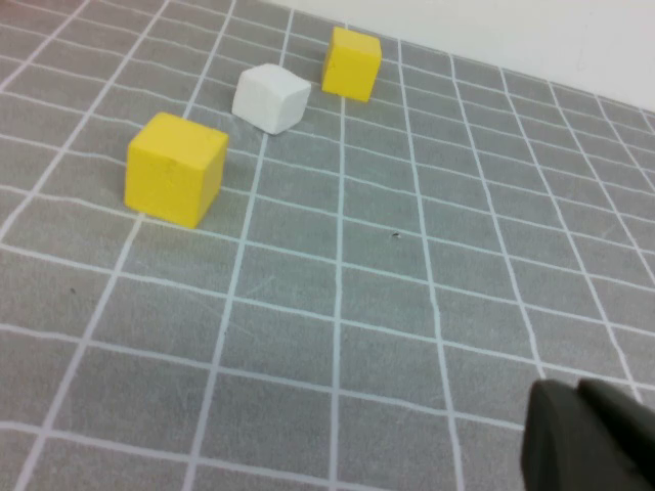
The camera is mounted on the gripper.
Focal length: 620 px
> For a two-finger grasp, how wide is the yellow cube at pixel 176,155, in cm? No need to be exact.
5cm.
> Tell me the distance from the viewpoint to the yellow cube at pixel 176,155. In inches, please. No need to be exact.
11in.
